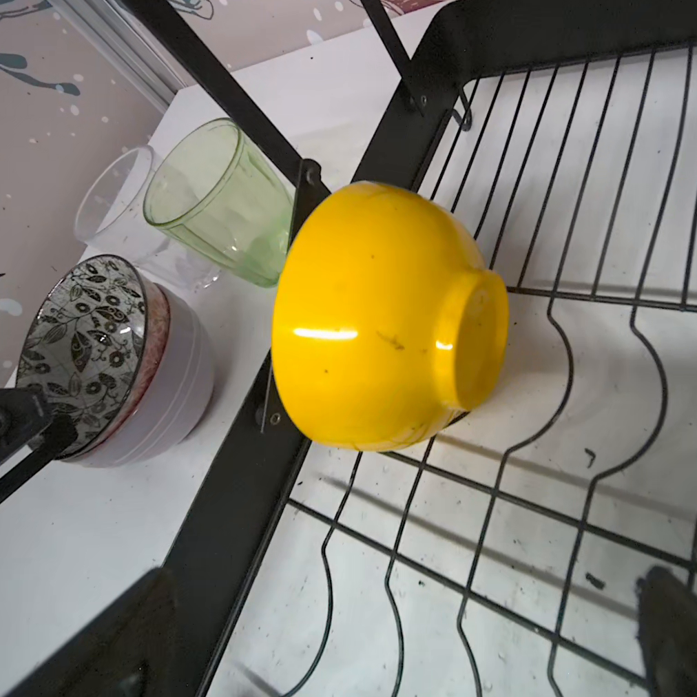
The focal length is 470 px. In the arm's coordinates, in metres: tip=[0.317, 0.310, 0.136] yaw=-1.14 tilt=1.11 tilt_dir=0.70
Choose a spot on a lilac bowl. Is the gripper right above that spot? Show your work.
Lilac bowl: pixel (177, 377)
Going straight down, the gripper lands at: (541, 614)
Gap right in the image ≈ -0.187 m
Gap up in the image ≈ 0.119 m
Image right, in the arm's axes = (cos(yaw), sin(yaw)) = (cos(-1.14), sin(-1.14)) = (0.418, -0.909)
Image up, in the arm's axes = (-sin(yaw), cos(yaw)) = (0.909, 0.418)
Move = gap right * image right + gap up * image up = -0.187 * (0.418, -0.909) + 0.119 * (0.909, 0.418) = (0.030, 0.220) m
Target = tip + move = (0.317, 0.310) + (0.030, 0.220) = (0.347, 0.530) m
Distance to move = sqrt(0.030^2 + 0.220^2) = 0.222 m
Lined up (within 0.02 m)? 0.222 >= 0.02, so no
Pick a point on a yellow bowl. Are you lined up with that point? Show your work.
Yellow bowl: pixel (377, 319)
Going straight down, the gripper lands at: (541, 614)
Gap right in the image ≈ -0.019 m
Gap up in the image ≈ 0.078 m
Image right, in the arm's axes = (cos(yaw), sin(yaw)) = (cos(-1.14), sin(-1.14)) = (0.418, -0.909)
Image up, in the arm's axes = (-sin(yaw), cos(yaw)) = (0.909, 0.418)
Move = gap right * image right + gap up * image up = -0.019 * (0.418, -0.909) + 0.078 * (0.909, 0.418) = (0.063, 0.050) m
Target = tip + move = (0.317, 0.310) + (0.063, 0.050) = (0.380, 0.360) m
Distance to move = sqrt(0.063^2 + 0.050^2) = 0.080 m
Lined up (within 0.02 m)? 0.080 >= 0.02, so no
